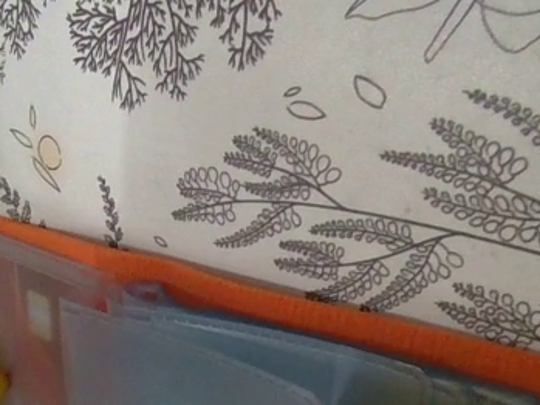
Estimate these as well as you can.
**The surface at (466, 302) is how far from the surface at (150, 56)? (Unit: centimeters)**
6.5 cm.

**If you measured straight from the surface at (135, 6) to the surface at (229, 285) with a ruler, what would you get? (Unit: centimeters)**
5.0 cm.

**Depth estimate for the surface at (150, 56), please. (Unit: centimeters)**
10.5 cm.

**quick q: the surface at (11, 257) farther from cam than the surface at (523, 314)? (Y/N)**
Y.

**How far away from the viewer does the surface at (466, 302) sit? (Unit: centimeters)**
8.3 cm.

**Along the viewing direction, how far away is the surface at (229, 285)? (Unit: centimeters)**
10.4 cm.

